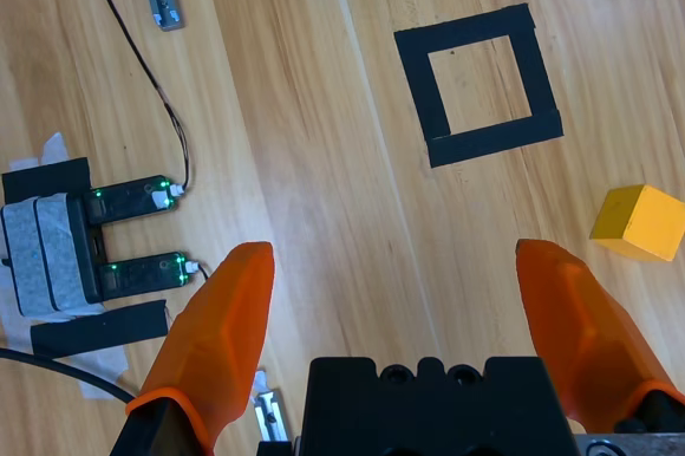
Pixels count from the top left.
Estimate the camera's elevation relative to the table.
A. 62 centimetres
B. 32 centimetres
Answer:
B. 32 centimetres
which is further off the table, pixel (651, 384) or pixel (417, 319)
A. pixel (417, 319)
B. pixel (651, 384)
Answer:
B. pixel (651, 384)
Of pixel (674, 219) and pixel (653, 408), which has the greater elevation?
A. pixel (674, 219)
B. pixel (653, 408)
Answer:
B. pixel (653, 408)
